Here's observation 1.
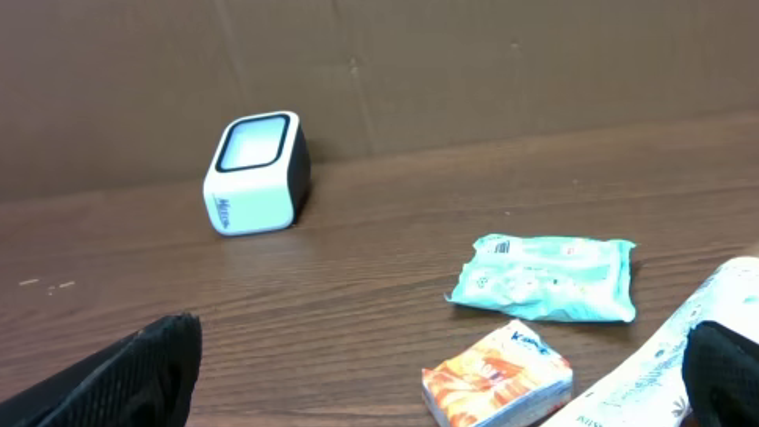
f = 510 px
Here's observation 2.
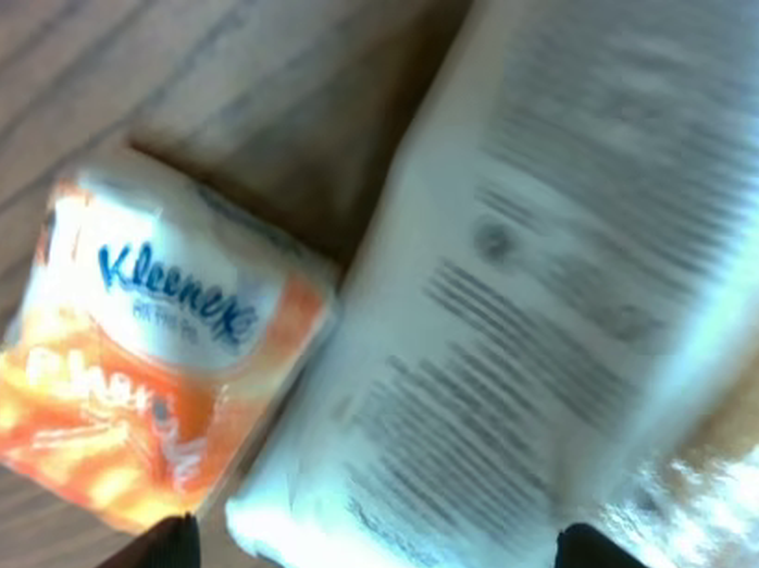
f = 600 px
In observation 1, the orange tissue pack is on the right.
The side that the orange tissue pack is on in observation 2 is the left.
